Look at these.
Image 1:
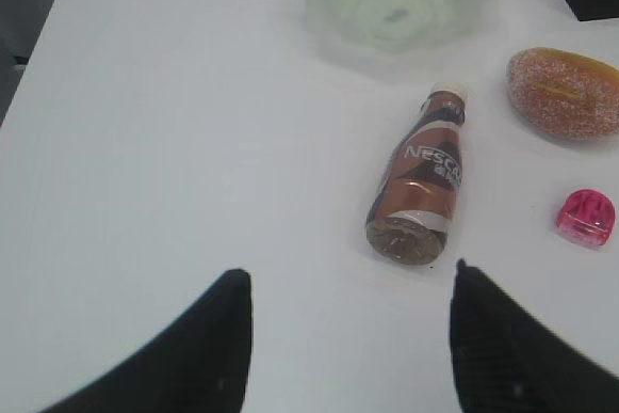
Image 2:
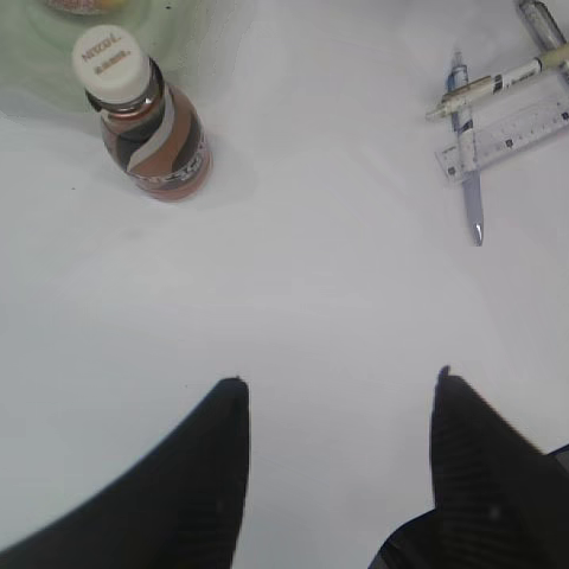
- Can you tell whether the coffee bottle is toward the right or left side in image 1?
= right
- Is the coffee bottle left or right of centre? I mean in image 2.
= left
